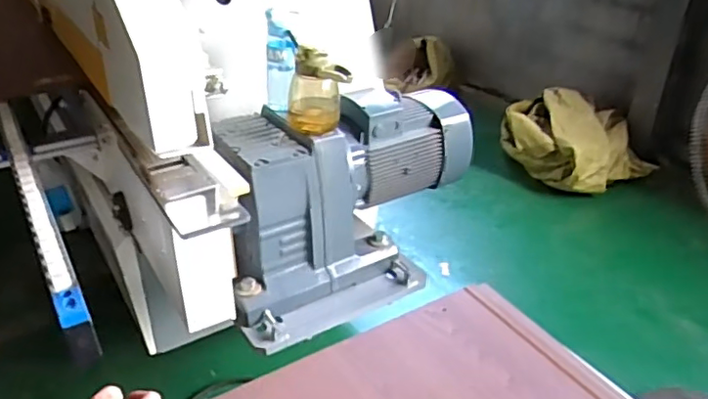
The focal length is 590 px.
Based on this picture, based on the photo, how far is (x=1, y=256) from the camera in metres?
2.273

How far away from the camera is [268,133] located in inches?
57.69

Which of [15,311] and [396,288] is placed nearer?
[396,288]

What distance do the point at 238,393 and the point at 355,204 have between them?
2.615ft

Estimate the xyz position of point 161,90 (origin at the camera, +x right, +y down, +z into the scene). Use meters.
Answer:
(-0.378, -0.214, 1.164)

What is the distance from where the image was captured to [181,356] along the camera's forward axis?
78.79 inches

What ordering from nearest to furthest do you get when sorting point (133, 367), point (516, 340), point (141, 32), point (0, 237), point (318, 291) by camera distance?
point (516, 340), point (141, 32), point (318, 291), point (133, 367), point (0, 237)

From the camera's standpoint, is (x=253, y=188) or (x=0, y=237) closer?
(x=253, y=188)

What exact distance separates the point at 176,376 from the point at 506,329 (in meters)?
1.438

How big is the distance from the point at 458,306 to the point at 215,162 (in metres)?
0.628

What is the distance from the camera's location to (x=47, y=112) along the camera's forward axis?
254.1 centimetres

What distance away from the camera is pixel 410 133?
158.3cm

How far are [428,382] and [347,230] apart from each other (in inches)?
29.52

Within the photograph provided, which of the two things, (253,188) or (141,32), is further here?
(253,188)

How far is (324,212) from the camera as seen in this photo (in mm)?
1448

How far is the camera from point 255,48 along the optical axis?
5.352 ft

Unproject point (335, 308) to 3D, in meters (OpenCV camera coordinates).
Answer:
(-0.048, 0.287, 1.555)

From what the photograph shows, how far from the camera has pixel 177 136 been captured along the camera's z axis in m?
1.217

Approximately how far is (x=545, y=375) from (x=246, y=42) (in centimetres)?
119.6

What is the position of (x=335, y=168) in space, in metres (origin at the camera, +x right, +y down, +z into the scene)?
(-0.044, -0.074, 1.428)

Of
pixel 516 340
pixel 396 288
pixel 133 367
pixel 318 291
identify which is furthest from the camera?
pixel 133 367

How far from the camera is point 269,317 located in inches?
56.58

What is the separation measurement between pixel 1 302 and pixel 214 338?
92.8 cm
